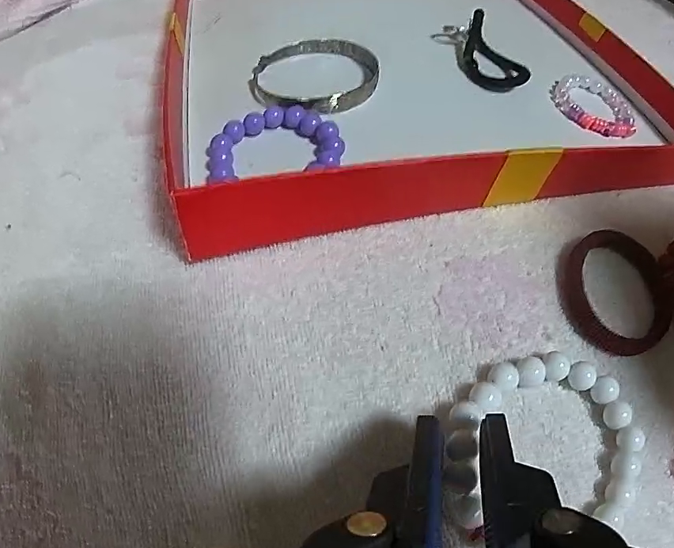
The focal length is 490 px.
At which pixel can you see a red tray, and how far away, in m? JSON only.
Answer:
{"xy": [374, 203], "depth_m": 0.166}

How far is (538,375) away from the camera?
0.461 feet

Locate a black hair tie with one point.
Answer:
[494,58]

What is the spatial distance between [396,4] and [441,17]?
0.110 ft

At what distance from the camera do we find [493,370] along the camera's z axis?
14.3 centimetres

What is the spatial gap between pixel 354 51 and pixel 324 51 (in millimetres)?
17

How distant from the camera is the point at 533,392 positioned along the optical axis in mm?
139

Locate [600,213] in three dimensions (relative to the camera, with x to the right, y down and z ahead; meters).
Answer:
(0.113, -0.028, 0.187)

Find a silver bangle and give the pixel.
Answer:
(316, 74)

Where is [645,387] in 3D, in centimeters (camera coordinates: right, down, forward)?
(10.4, 3.9, 13.8)

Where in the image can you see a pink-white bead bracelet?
(592, 104)

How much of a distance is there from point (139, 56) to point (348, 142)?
0.16 m

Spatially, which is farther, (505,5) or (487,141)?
(505,5)

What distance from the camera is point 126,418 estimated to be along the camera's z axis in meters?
0.13

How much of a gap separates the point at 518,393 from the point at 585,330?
3.6 centimetres

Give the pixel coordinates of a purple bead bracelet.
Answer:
(276, 146)

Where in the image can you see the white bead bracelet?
[580, 386]

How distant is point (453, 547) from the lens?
0.374ft

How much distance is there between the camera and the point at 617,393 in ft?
0.44

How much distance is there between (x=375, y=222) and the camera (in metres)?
0.17

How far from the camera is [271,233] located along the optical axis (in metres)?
0.17

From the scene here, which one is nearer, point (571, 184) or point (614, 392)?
point (614, 392)

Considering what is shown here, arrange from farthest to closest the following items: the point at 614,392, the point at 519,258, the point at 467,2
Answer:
the point at 467,2 → the point at 519,258 → the point at 614,392
